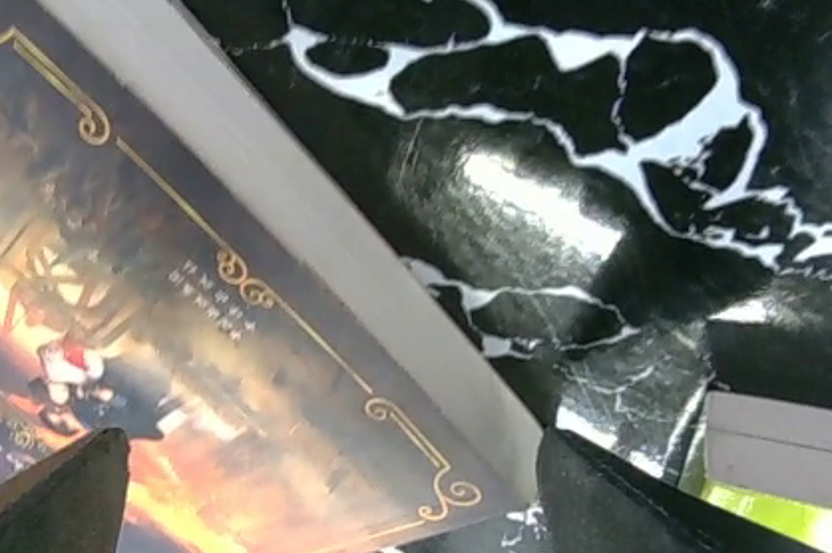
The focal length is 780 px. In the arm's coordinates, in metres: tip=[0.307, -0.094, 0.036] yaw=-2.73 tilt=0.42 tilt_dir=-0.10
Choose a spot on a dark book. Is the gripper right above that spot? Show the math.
Dark book: at (44, 233)
Spot straight below the gripper: (345, 414)
Offset right in the image ≈ -0.059 m
Offset up in the image ≈ 0.032 m
Image right, in the arm's axes = (cos(yaw), sin(yaw)) = (cos(-2.73), sin(-2.73)) = (-0.916, -0.400)
Image up, in the arm's axes = (-sin(yaw), cos(yaw)) = (0.400, -0.916)
Move = offset right × image right + offset up × image up = -0.059 × (-0.916, -0.400) + 0.032 × (0.400, -0.916) = (0.067, -0.006) m
New position = tip + move = (0.307, -0.094) + (0.067, -0.006) = (0.374, -0.100) m
Length of the move = √(0.067² + (-0.006)²) = 0.067 m
Lined up (within 0.02 m)? 0.067 ≥ 0.02, so no
